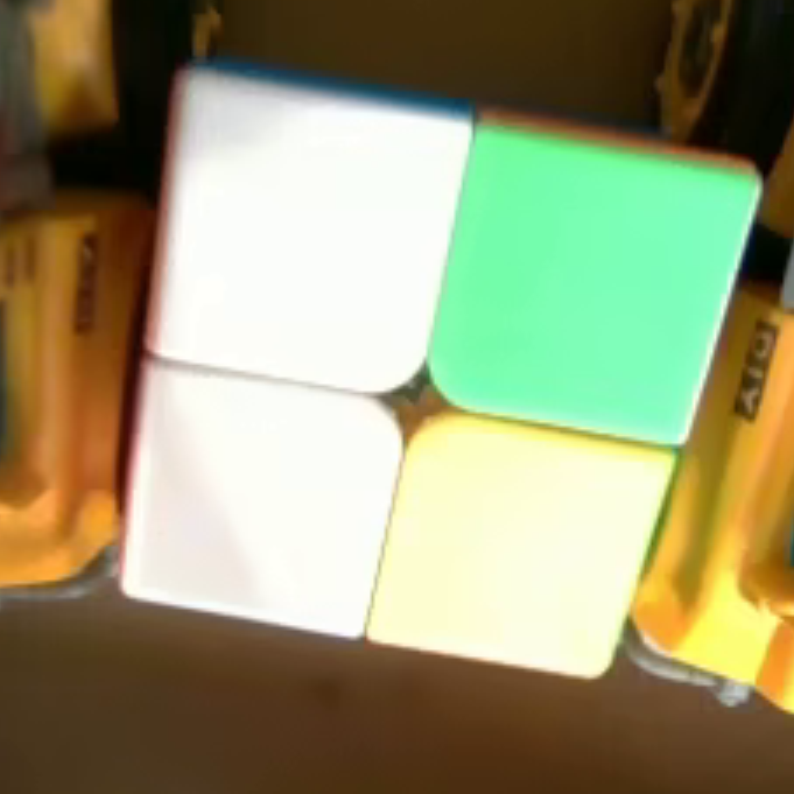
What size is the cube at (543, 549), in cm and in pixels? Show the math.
Physical span ≈ 2.4 cm
Edges: (393, 522), (638, 566)
Apparent span = √((638 − 393)² + (566 − 522)²) = 249 px
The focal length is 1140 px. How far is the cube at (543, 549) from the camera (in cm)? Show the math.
Distance from the camera = focal length × physical span ÷ apparent span = 1140 × 2.4 ÷ 249 = 11.0 cm
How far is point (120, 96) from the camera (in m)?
0.111
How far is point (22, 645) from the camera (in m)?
0.170
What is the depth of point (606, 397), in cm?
10.3
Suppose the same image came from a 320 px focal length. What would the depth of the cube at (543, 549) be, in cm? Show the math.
Distance from the camera = focal length × physical span ÷ apparent span = 320 × 2.4 ÷ 249 = 3.1 cm
